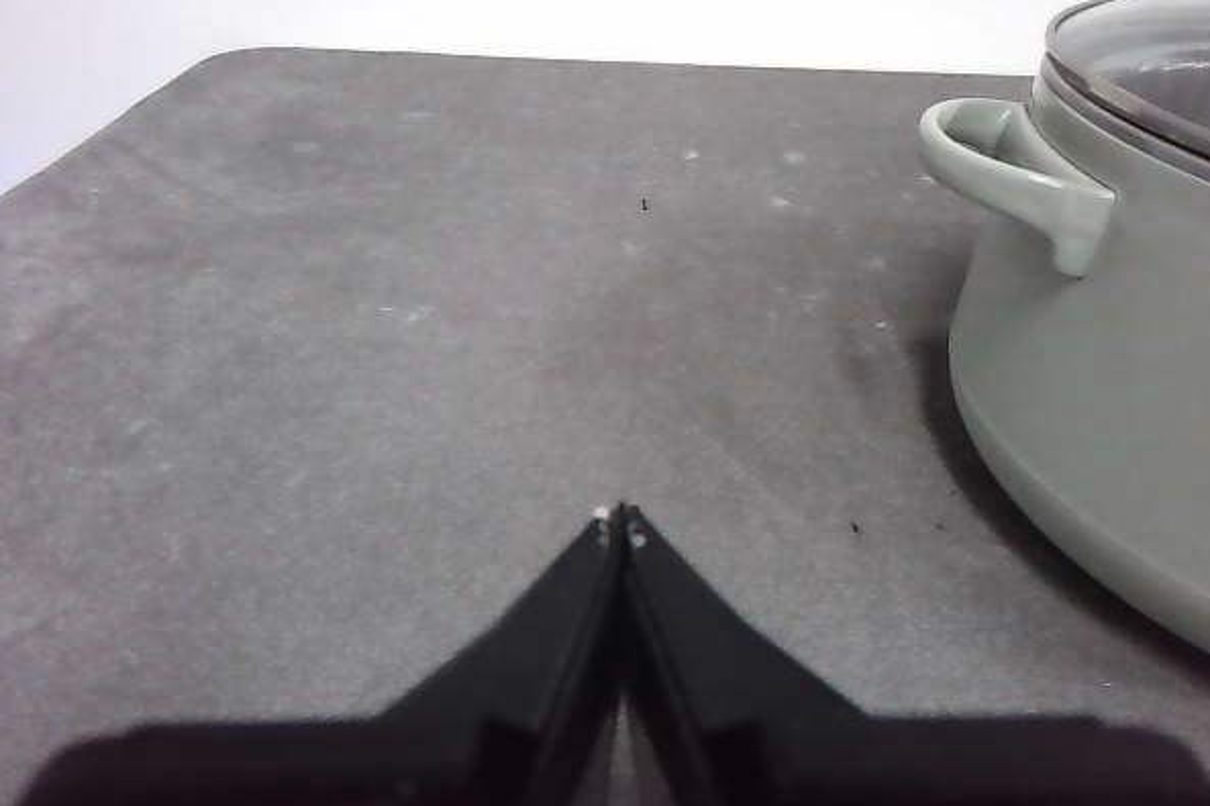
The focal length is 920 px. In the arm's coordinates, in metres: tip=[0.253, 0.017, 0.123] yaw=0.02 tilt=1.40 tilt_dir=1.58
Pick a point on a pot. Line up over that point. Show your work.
Pot: pixel (1127, 331)
Going straight down, the gripper lands: below the picture
Error right in the picture ≈ 0.129 m
Error up in the picture ≈ 0.105 m
Picture right, in the arm's axes = (cos(yaw), sin(yaw)) = (cos(0.02), sin(0.02)) = (1.000, 0.020)
Picture up, in the arm's axes = (-sin(yaw), cos(yaw)) = (-0.020, 1.000)
Move = error right × picture right + error up × picture up = 0.129 × (1.000, 0.020) + 0.105 × (-0.020, 1.000) = (0.127, 0.108) m
Goal = tip + move = (0.253, 0.017) + (0.127, 0.108) = (0.380, 0.125) m
Length of the move = √(0.127² + 0.108²) = 0.167 m
Already lined up (within 0.02 m)? 0.167 ≥ 0.02, so no
